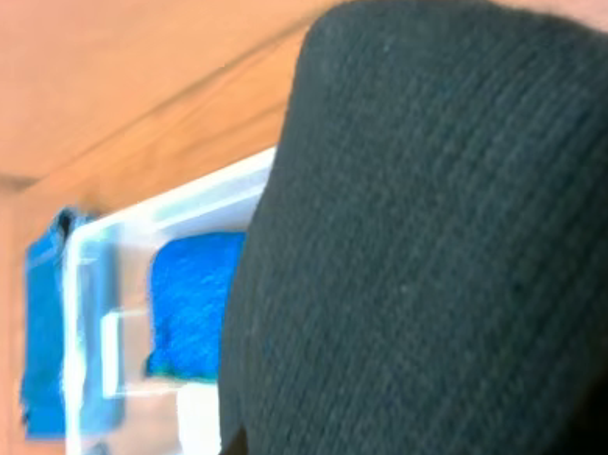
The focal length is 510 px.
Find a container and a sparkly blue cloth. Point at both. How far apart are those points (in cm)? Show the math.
Container: pixel (142, 421), depth ~ 58.5 cm
Sparkly blue cloth: pixel (194, 264), depth ~ 52.6 cm
Offset in the image plane ~ 20.0 cm
Depth offset = 58.5 - 52.6 = 5.9 cm
Straight-line distance = sqrt(offset in the image plane**2 + depth offset**2) = sqrt(20.0**2 + 5.9**2) = 20.9 cm
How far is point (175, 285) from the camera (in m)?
0.533
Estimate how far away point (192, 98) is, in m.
0.677
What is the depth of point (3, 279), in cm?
100.0
